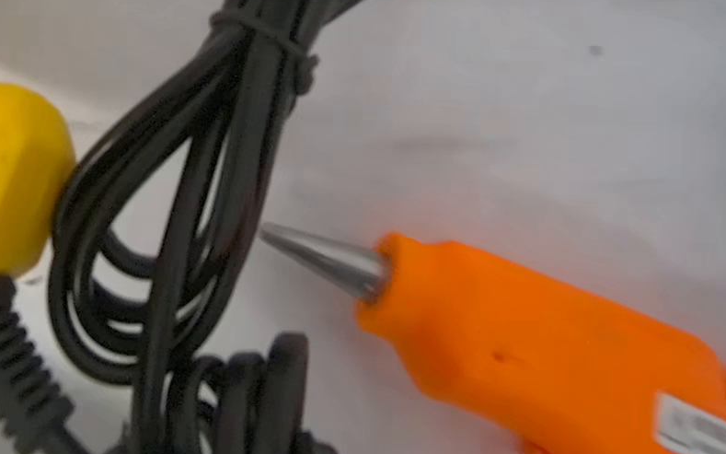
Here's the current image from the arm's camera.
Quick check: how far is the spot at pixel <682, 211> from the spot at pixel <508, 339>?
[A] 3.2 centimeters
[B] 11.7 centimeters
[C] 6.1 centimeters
C

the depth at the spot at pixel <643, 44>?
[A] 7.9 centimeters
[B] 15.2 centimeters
B

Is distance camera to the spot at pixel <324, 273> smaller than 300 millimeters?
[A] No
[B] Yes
B

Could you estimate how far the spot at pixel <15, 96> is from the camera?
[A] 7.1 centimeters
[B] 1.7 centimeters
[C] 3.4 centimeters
A

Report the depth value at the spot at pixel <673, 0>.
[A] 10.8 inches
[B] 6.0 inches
B

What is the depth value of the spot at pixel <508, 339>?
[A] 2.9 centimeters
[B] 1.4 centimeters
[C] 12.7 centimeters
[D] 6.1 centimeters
C

